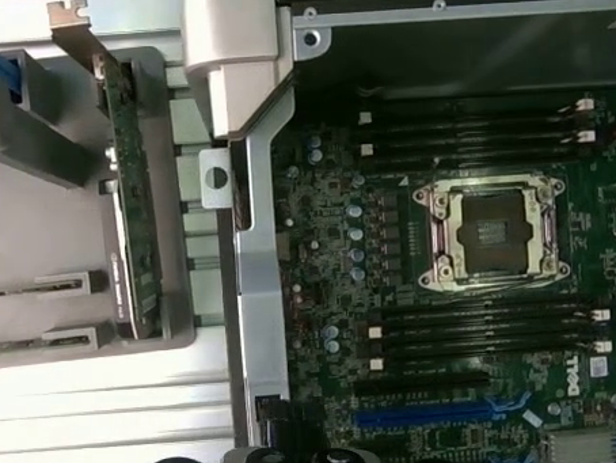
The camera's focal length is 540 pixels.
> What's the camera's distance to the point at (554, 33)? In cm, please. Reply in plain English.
The range from the camera to the point at (554, 33) is 27.5 centimetres.
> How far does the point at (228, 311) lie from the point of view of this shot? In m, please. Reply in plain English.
The distance between the lens and the point at (228, 311) is 0.355 metres.
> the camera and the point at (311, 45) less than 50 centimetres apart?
Yep
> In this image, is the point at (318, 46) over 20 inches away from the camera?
Nope
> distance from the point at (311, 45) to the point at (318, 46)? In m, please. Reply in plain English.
The direct distance between the point at (311, 45) and the point at (318, 46) works out to 0.003 metres.
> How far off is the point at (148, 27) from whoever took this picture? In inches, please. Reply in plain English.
The depth of the point at (148, 27) is 14.6 inches.
